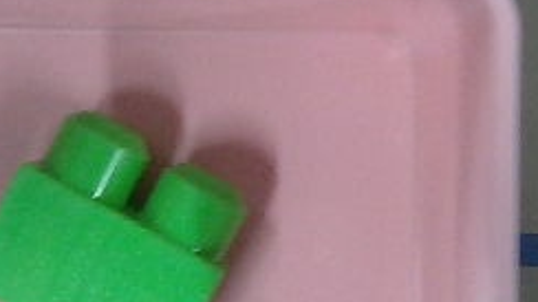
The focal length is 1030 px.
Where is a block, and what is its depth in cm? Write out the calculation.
Location: (120, 276)
Edge pixels: (9, 185), (212, 296)
Span in pixels = √((212 - 9)² + (296 - 185)²) = 231 px
Actual span ≈ 6.4 cm
Distance = focal length × actual span / span in pixels = 1030 × 6.4 / 231 = 28.5 cm
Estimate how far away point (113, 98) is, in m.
0.311
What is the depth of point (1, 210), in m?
0.283
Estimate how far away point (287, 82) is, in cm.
30.8
